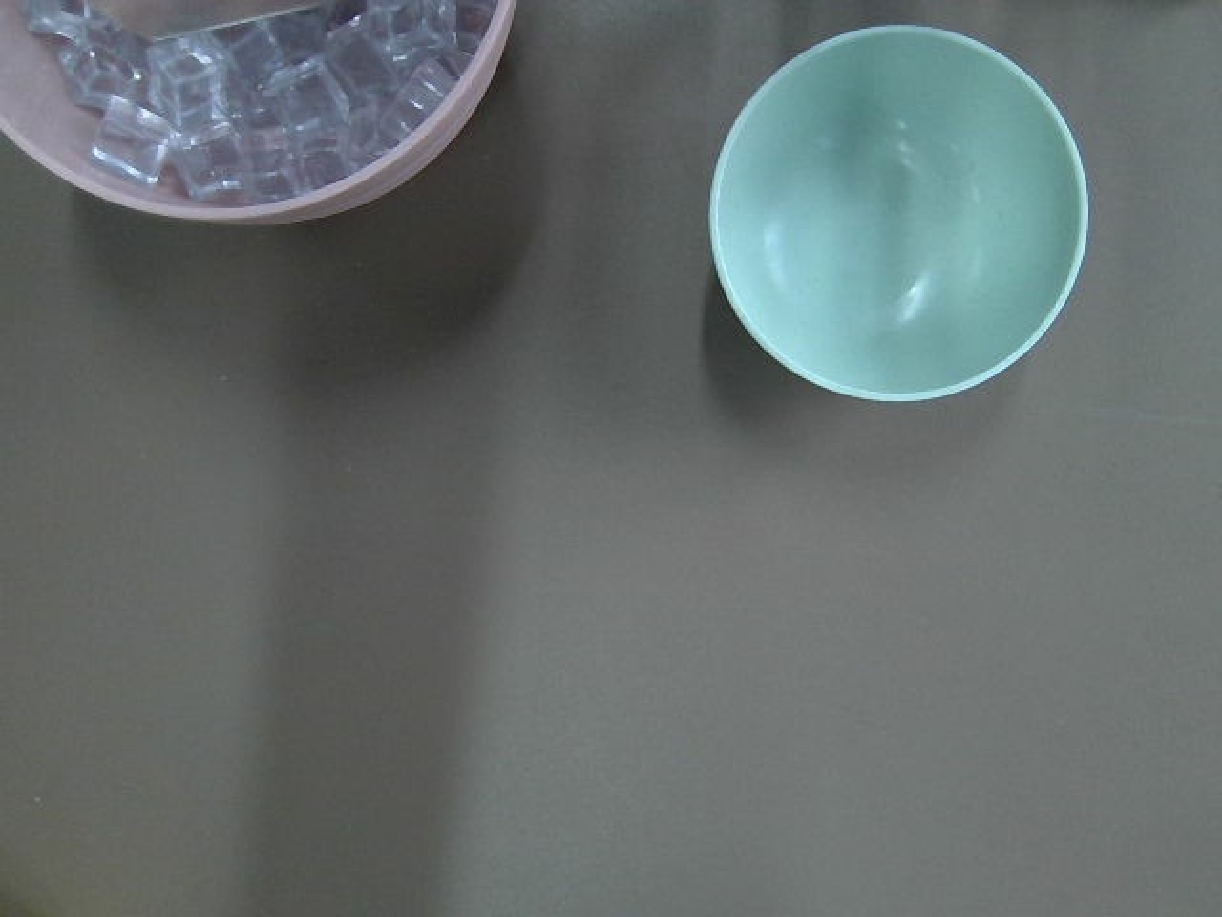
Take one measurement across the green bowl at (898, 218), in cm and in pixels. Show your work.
Real span ≈ 13.6 cm
Edge pixels: (711, 213), (1087, 213)
Span in the image = 1087 − 711 = 376 px
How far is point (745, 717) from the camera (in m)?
0.381
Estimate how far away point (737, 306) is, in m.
0.325
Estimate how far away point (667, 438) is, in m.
0.380
